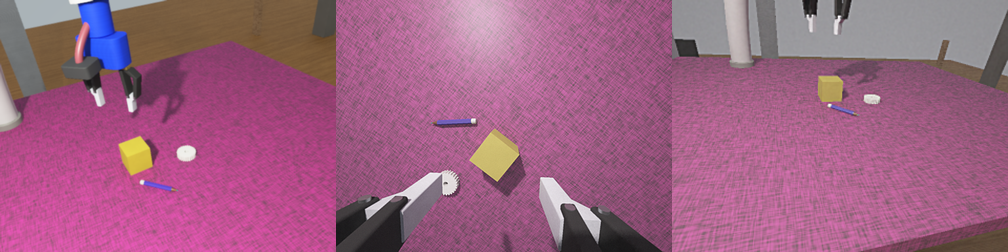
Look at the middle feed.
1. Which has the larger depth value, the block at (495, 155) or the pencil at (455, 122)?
the pencil
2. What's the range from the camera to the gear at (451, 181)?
26.3 centimetres
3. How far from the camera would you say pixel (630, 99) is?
24.5 centimetres
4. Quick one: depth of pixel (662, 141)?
24.8 centimetres
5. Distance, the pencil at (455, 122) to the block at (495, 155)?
10.3 centimetres
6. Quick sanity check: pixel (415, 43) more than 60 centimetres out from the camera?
no
